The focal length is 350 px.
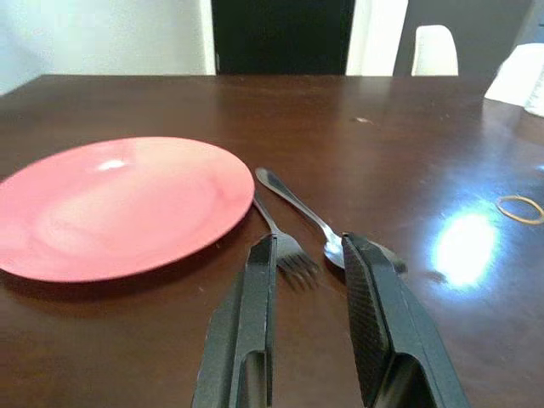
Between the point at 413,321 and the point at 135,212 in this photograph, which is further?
the point at 135,212

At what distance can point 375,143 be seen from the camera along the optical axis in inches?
17.80

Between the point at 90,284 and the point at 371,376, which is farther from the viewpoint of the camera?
the point at 90,284

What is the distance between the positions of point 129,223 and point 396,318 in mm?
259

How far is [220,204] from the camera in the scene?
30.4 centimetres

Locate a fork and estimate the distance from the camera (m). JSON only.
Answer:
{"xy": [284, 242], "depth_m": 0.273}

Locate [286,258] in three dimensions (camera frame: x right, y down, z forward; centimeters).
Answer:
(1.1, 4.5, 25.9)

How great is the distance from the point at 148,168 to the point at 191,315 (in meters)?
0.20

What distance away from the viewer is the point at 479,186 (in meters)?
0.36

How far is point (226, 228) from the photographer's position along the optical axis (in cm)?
25.9

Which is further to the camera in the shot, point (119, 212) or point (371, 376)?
point (119, 212)

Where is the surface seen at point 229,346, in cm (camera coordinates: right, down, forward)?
(-0.8, 2.8, 6.6)

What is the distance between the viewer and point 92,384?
0.18 m

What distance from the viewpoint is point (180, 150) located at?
0.38 metres

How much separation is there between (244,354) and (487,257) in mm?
271

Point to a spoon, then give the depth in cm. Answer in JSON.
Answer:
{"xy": [309, 217], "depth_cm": 30.7}

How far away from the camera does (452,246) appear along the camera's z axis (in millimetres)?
278

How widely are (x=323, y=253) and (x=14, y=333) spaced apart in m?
0.21

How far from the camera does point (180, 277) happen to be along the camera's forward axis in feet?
0.79
